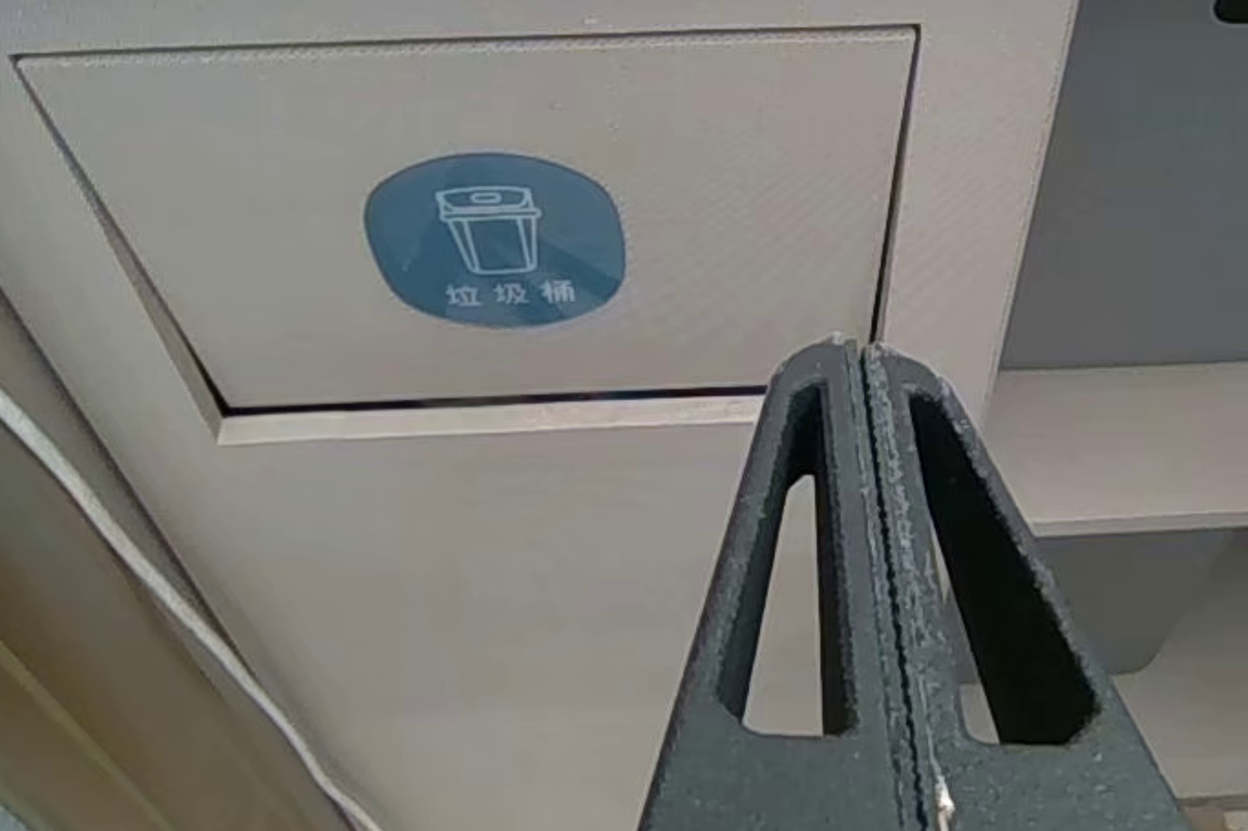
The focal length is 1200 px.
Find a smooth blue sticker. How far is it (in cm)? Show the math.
Location: (488, 223)
Endpoints: (368, 241), (624, 241)
Size in the image = 624 - 368 = 256 px
Real size ≈ 9.9 cm
Distance from the camera = focal length * real size / size in the image = 1200 * 9.9 / 256 = 46.4 cm
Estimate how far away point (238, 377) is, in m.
0.529
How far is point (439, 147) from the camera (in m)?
0.432
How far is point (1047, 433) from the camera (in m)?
0.712
